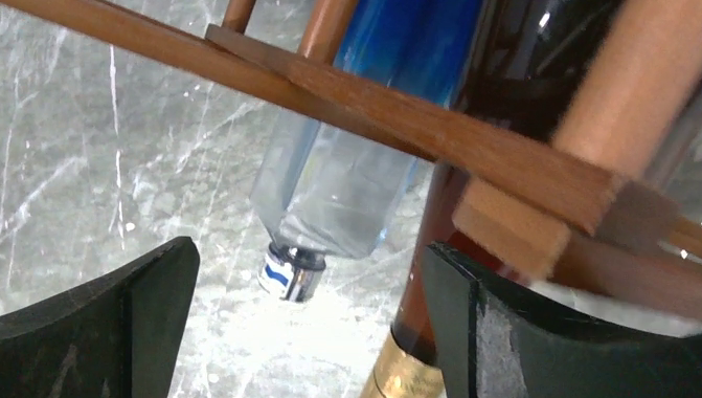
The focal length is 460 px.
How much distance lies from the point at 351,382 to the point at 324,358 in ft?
0.083

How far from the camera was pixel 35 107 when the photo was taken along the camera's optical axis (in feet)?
1.242

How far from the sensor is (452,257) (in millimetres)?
123

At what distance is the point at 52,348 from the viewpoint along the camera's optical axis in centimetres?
6.9

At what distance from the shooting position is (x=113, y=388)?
0.089 m

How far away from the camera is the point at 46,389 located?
68 mm

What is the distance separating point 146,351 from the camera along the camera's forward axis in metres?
0.106

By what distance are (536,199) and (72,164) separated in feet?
1.327

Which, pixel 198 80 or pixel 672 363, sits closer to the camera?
pixel 672 363

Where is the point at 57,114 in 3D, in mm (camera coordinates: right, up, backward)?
(-253, 72, -373)

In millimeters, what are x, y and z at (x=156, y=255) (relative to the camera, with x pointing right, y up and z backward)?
(-54, -15, -122)

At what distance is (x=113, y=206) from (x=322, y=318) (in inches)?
7.84

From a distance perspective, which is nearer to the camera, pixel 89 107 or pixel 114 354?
pixel 114 354

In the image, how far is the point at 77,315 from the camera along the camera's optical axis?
0.262 ft

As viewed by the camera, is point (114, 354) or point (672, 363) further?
point (114, 354)

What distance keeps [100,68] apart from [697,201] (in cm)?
42.0

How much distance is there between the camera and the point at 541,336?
2.72 inches
